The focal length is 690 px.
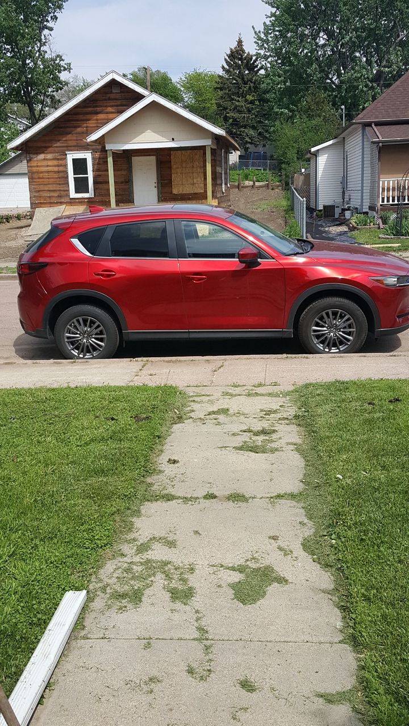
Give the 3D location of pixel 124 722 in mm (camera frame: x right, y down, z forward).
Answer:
(-282, 1275, 2451)

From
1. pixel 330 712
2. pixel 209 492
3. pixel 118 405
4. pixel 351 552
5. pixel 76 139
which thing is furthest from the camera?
pixel 76 139

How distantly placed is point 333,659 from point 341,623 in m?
0.24

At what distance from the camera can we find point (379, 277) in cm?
752

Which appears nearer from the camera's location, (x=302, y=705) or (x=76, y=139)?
(x=302, y=705)

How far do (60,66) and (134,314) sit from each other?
58.3 meters

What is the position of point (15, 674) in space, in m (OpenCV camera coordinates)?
(-0.73, 1.21, 2.68)

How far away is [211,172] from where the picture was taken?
83.5 feet

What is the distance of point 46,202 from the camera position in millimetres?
26328

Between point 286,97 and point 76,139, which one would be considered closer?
point 76,139

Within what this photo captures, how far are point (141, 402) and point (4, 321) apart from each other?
19.2 feet

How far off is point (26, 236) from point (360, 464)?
2469 cm

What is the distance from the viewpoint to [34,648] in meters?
2.83

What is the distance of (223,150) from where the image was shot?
98.7 feet

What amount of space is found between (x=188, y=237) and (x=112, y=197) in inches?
712

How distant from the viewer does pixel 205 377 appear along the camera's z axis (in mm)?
6988

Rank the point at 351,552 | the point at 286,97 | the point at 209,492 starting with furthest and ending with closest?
the point at 286,97 → the point at 209,492 → the point at 351,552

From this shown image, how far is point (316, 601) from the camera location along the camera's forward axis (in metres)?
3.11

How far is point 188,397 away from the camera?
631cm

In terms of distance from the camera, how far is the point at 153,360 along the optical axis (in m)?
7.86

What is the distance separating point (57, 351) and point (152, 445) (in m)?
4.28

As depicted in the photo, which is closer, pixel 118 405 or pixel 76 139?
pixel 118 405

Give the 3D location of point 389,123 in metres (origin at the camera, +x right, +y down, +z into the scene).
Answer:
(7.28, -9.43, 27.22)
